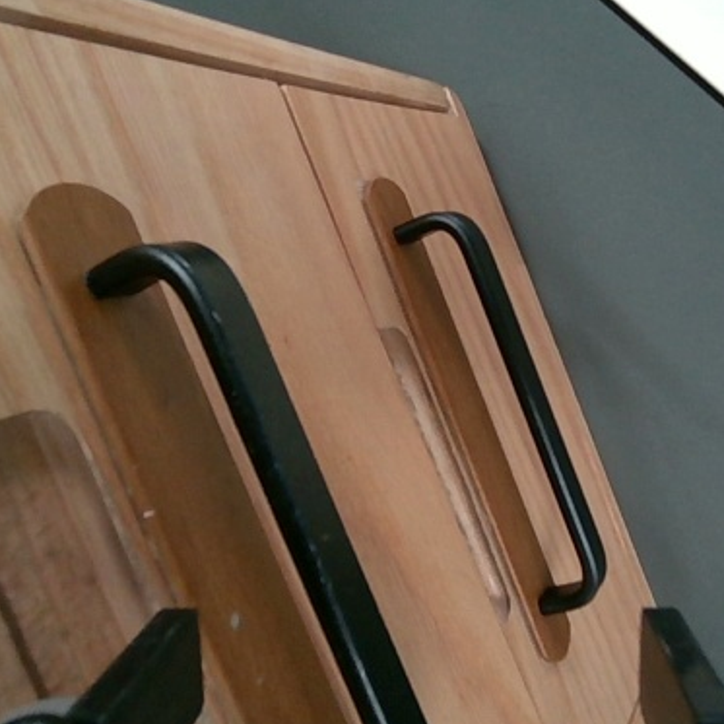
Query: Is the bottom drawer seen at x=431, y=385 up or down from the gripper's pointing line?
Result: Go up.
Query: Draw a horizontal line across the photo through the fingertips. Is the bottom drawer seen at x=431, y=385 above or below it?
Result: In the photo, the bottom drawer seen at x=431, y=385 is above the fingertips.
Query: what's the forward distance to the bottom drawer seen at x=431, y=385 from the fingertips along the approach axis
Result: The bottom drawer seen at x=431, y=385 is 0.14m ahead.
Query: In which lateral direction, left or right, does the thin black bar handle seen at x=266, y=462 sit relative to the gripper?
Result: That's left.
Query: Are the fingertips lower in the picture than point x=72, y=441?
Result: Yes.
